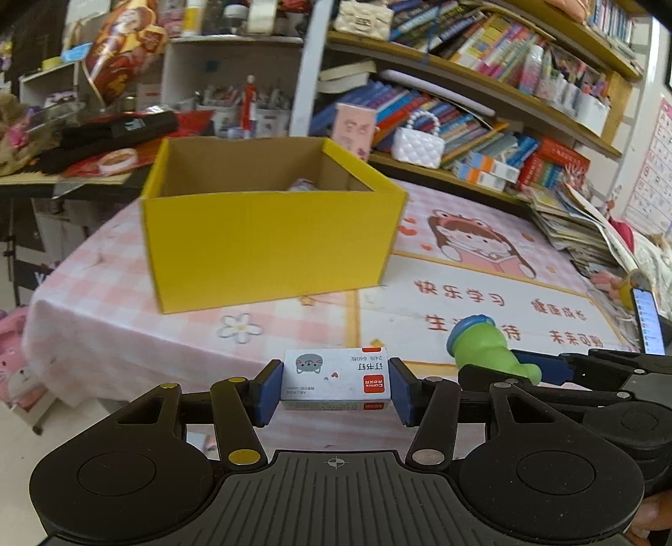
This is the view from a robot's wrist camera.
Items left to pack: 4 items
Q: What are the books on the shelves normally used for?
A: They are normally used for reading.
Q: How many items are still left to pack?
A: 4 items
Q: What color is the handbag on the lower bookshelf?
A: White
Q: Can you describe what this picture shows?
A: A black gripper holds a small white box in front of a table with a pink checked cover, an open yellow box and shelves full of books.
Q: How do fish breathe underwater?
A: Most fish use their gills to take oxygen from the water.
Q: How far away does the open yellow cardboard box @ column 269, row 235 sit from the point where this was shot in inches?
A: 10.2 in.
